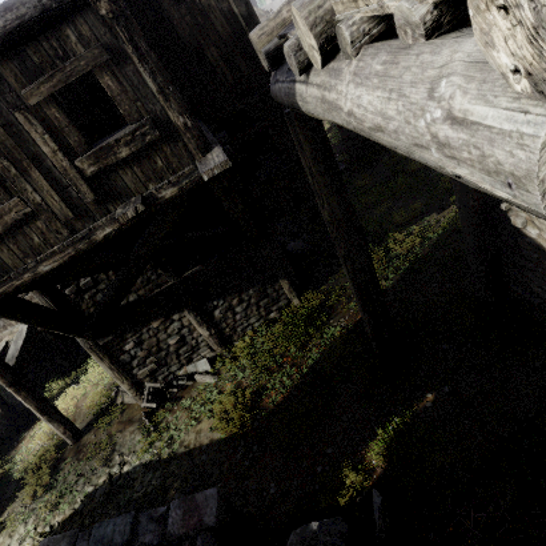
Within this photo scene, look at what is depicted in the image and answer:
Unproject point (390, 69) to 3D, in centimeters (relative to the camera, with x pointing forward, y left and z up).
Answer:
(209, -58, 100)

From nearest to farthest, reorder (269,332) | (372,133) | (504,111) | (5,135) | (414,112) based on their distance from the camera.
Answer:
(504,111)
(414,112)
(372,133)
(5,135)
(269,332)

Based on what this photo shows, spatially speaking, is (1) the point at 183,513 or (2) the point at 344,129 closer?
(1) the point at 183,513

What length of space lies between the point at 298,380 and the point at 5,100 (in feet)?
23.0

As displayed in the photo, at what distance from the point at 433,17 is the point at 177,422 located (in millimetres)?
9815

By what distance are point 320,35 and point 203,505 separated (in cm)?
631

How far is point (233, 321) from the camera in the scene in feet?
36.9

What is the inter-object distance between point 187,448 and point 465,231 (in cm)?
703

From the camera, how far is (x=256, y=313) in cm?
1132

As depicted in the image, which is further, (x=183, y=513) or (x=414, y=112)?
(x=183, y=513)

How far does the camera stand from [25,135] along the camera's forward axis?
637 cm

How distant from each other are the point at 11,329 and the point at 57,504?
205 inches

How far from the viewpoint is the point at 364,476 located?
21.0ft

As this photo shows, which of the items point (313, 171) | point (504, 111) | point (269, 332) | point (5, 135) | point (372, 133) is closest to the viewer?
point (504, 111)

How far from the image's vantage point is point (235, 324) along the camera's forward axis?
11285 mm

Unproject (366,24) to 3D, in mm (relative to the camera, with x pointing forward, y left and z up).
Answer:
(2510, -553, 1460)

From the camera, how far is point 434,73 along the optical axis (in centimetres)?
171

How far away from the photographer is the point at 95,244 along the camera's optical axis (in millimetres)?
7198

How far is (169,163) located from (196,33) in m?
3.15

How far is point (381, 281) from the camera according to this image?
33.7 ft

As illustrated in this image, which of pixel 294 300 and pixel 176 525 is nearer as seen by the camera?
pixel 176 525

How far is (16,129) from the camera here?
6304 mm

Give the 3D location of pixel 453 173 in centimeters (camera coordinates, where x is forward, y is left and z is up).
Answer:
(172, -73, 40)
